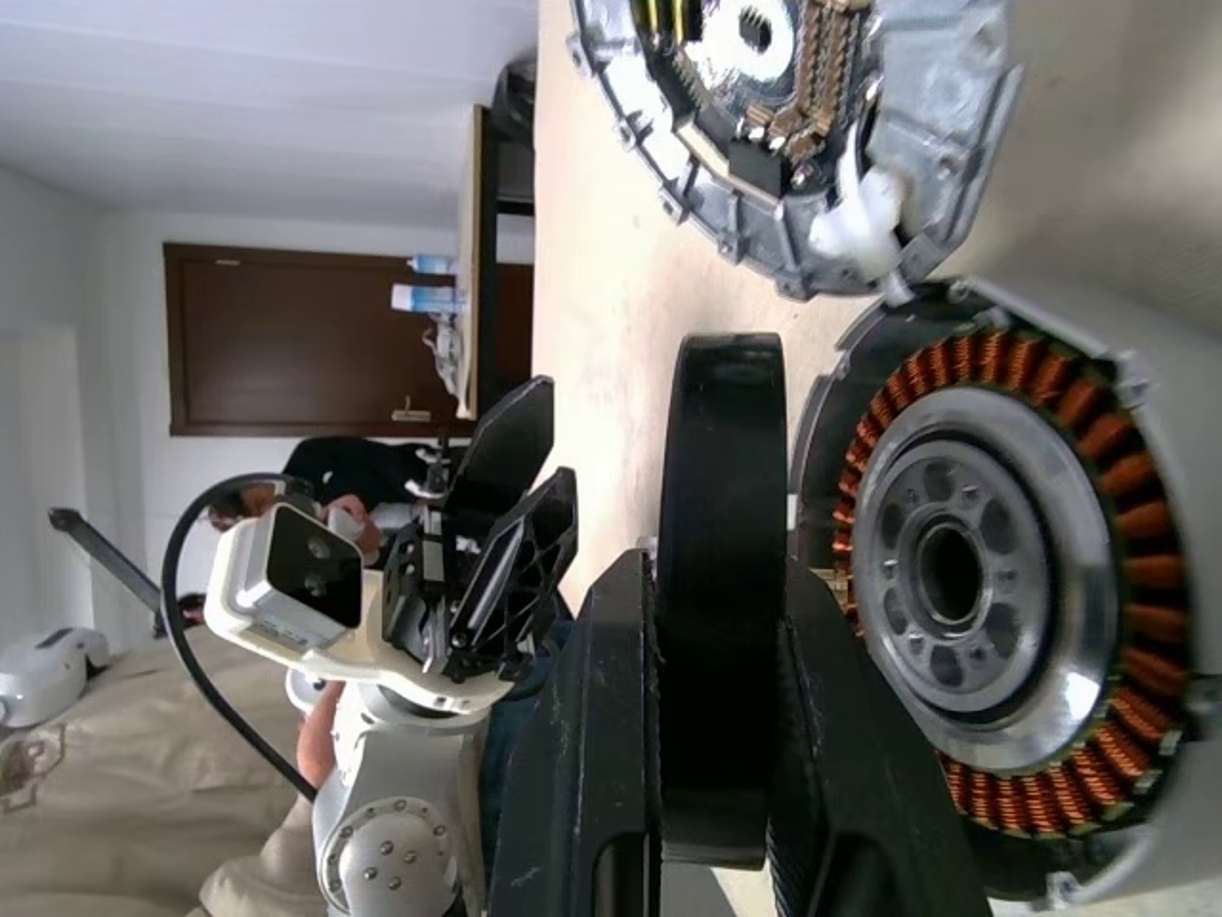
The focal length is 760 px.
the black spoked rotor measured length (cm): 5.9
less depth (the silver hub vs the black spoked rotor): black spoked rotor
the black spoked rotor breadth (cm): 1.2
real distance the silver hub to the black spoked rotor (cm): 6.3
